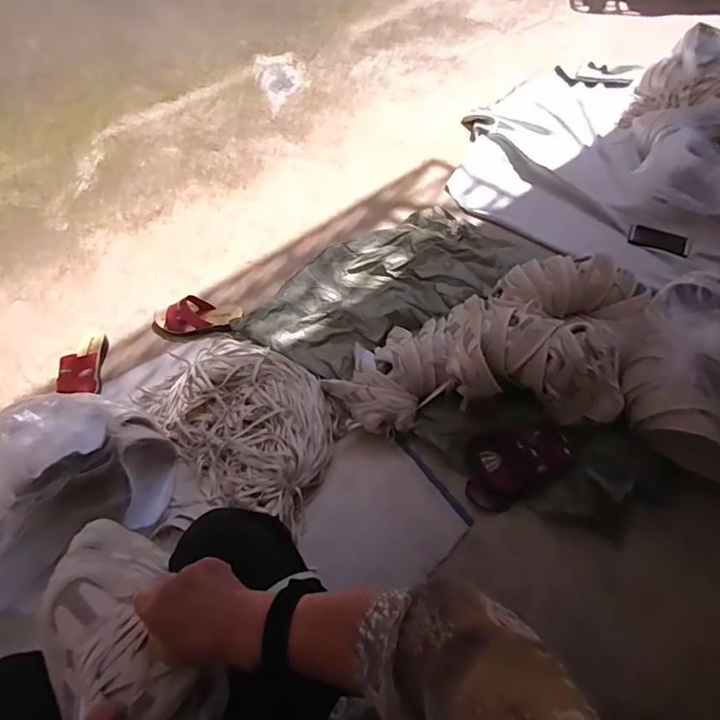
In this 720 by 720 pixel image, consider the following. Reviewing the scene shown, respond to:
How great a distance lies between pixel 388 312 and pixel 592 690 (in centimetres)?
83.0

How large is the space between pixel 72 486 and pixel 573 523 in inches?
35.26

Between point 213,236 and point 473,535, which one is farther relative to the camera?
point 213,236

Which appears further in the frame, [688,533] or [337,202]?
[337,202]

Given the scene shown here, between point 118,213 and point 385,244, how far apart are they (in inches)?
33.94

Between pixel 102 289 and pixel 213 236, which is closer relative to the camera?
pixel 102 289

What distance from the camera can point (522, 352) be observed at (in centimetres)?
95.3

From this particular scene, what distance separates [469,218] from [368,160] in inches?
17.41

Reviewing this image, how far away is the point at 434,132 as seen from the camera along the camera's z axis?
1.79 metres

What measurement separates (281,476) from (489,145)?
1.39m

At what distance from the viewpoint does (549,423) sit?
1.07 meters

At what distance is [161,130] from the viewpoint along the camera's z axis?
1821 mm

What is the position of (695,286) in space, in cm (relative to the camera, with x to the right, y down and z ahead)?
(70.3, -15.3, 104.9)

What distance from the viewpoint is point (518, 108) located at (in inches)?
76.12

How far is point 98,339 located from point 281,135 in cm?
107.5

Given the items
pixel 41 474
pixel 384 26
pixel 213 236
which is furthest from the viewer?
pixel 384 26

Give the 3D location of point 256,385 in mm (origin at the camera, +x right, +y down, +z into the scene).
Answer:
(-221, 55, 1028)

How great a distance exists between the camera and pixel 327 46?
7.434 ft

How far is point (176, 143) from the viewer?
176.8cm

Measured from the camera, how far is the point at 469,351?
958 mm

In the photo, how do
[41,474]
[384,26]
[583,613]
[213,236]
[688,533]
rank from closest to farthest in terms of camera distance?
[41,474] → [583,613] → [688,533] → [213,236] → [384,26]

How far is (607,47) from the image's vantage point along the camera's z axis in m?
2.24

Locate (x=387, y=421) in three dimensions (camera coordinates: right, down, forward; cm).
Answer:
(5.7, 12.9, 102.2)
